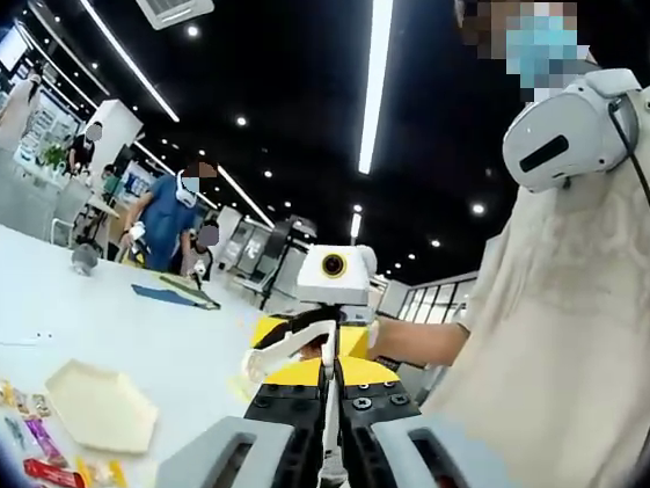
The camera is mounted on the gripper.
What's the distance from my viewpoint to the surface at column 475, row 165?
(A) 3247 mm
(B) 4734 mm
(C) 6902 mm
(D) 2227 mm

(D)

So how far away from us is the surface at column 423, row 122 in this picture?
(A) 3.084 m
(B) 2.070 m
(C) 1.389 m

(B)

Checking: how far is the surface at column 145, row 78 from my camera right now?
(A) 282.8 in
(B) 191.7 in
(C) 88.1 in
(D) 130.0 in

(C)

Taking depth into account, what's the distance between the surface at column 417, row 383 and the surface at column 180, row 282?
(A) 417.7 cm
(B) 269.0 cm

(B)

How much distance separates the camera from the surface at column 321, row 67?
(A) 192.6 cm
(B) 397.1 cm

(A)

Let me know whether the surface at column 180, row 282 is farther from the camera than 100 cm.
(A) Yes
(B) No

(A)

